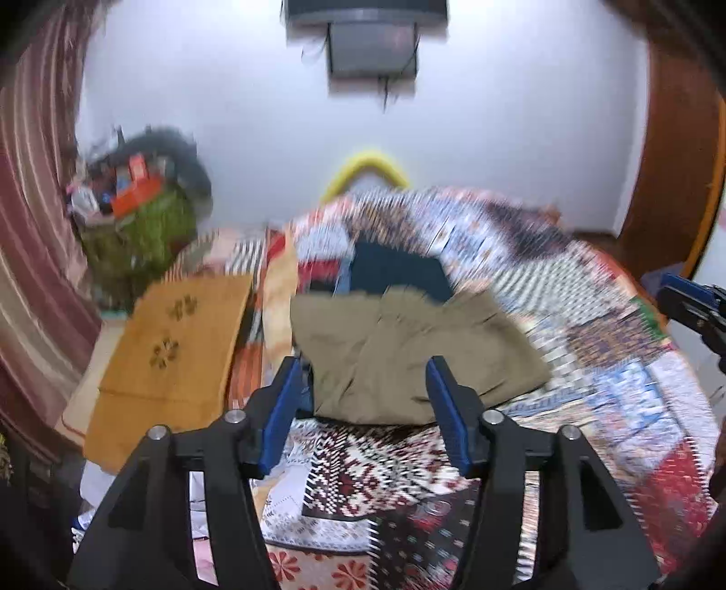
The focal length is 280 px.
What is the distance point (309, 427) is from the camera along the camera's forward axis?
0.327 metres

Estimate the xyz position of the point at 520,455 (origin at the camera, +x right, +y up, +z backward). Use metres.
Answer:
(0.045, -0.047, -0.061)

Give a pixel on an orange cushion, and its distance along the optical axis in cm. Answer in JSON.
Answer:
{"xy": [172, 362], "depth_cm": 42.9}

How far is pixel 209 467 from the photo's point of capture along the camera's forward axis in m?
0.057

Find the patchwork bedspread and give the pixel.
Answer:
[613, 344]

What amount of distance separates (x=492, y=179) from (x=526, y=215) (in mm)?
928

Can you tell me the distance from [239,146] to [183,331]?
107.7 centimetres

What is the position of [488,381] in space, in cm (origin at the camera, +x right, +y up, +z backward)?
(15.0, -10.6, -30.0)

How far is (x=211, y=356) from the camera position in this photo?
447 millimetres

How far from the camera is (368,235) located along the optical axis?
0.604 m

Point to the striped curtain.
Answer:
[35, 227]

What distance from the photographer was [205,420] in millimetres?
351

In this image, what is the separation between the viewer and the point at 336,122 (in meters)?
1.147

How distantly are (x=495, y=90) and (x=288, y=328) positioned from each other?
1.486 m

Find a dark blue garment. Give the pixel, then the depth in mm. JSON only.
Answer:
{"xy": [398, 272], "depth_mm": 470}

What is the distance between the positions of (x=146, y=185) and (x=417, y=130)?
131.2 cm

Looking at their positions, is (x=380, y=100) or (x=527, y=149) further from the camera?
(x=527, y=149)

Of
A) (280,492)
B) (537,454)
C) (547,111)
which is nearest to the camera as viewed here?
(537,454)

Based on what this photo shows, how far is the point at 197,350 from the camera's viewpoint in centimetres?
45.5

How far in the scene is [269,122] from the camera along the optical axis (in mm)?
1104
